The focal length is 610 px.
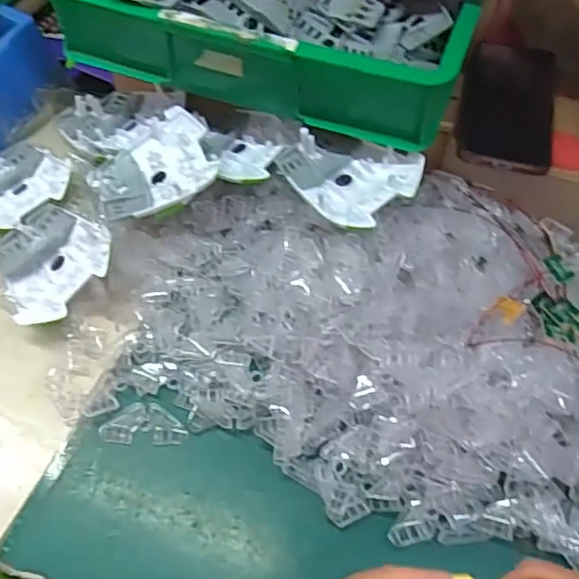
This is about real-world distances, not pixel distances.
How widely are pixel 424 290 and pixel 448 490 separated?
14.5cm

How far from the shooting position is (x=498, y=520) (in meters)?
0.42

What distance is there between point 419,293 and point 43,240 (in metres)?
0.33

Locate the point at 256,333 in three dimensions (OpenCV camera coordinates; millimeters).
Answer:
(-27, 35, 486)

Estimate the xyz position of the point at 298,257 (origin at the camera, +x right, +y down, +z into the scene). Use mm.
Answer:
(8, -27, 507)

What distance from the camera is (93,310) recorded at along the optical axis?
1.706 ft

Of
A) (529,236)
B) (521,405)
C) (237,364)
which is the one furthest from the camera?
(529,236)

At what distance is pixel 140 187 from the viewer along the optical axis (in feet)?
1.79

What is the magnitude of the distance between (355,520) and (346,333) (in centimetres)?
13.5

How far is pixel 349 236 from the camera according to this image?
19.81 inches

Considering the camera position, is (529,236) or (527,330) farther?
(529,236)

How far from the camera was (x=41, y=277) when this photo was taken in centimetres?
52.9

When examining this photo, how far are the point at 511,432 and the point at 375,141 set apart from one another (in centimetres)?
26.1

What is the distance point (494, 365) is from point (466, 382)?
0.03 metres

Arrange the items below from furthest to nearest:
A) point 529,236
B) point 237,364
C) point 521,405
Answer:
point 529,236, point 237,364, point 521,405

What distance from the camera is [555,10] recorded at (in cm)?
58.6

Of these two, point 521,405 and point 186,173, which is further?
point 186,173

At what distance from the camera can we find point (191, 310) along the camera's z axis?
0.51 meters

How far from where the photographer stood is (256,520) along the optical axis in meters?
0.43

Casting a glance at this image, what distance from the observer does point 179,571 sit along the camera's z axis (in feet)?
1.37

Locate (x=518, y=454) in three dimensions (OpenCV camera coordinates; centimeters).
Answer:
(15.8, 11.4, 41.9)

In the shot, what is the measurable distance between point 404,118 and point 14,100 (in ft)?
1.32

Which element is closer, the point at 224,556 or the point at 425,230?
the point at 224,556
